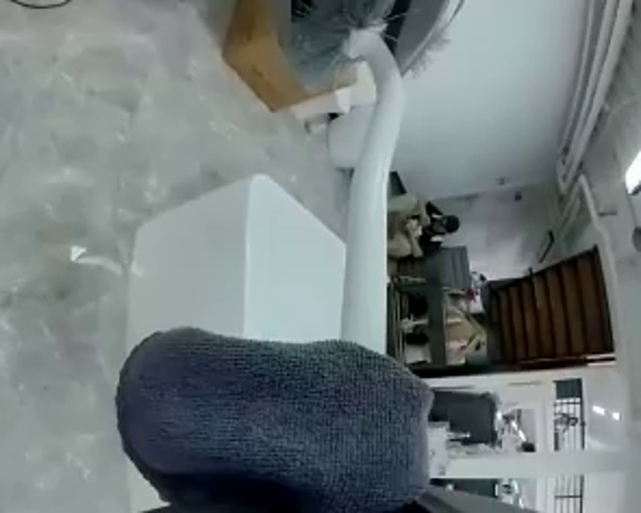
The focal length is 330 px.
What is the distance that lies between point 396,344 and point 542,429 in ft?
7.50

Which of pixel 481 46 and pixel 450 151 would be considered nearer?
pixel 481 46

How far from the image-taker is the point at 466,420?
2.87 meters

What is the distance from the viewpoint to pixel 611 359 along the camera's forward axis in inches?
98.36

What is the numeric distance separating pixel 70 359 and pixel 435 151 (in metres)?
3.75

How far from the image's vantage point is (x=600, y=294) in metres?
2.73

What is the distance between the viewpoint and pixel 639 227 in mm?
2061

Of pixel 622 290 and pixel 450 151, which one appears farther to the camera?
pixel 450 151

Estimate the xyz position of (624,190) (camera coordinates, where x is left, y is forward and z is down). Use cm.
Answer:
(-274.4, 234.6, -74.8)

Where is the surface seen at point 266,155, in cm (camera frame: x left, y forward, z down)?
(34.7, 211.1, -64.8)

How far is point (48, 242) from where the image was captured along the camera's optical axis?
885 millimetres

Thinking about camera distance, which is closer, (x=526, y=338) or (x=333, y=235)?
(x=333, y=235)

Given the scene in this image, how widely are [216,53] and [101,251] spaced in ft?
4.59

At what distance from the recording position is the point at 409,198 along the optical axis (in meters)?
3.57

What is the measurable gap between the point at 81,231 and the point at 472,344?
3.48 metres

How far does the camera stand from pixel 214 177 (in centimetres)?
164.7

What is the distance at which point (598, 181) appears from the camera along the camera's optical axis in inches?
109.42
